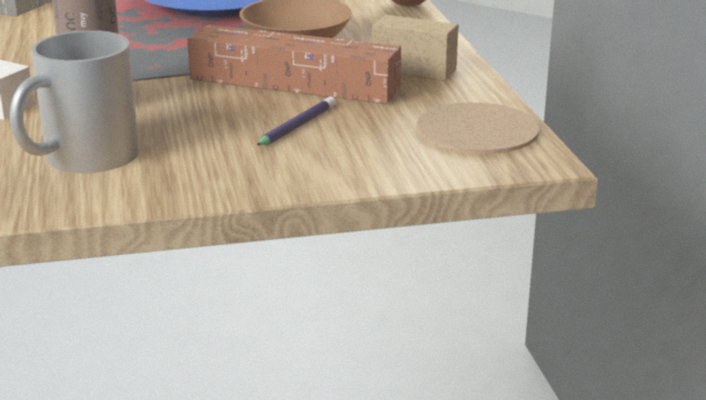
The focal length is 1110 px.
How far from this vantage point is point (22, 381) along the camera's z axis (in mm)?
1786

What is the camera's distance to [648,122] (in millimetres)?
1350

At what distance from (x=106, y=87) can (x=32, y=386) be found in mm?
1047

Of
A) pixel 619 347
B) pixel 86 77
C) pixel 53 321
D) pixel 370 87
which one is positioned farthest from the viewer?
pixel 53 321

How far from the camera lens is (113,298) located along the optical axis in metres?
2.01

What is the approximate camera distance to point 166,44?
1.15m

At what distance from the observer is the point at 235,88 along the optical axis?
1.04 m

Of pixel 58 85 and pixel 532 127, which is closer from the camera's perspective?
pixel 58 85

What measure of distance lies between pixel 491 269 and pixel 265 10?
1.04 metres

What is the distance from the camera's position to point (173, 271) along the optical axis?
209.7cm

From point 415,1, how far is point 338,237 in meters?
1.01

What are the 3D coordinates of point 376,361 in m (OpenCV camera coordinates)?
(0.039, 0.266, 1.836)

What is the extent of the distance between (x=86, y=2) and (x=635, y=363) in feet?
2.86

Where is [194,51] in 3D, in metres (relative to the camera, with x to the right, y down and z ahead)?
(-0.148, -0.139, 1.043)

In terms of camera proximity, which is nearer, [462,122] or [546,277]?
[462,122]

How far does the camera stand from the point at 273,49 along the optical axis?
101.5 centimetres

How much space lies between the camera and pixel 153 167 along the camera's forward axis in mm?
887

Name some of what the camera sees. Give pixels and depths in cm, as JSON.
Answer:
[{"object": "pen", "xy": [296, 122], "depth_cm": 95.2}, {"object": "coaster", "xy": [477, 127], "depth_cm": 94.9}, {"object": "box", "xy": [420, 45], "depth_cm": 105.5}]
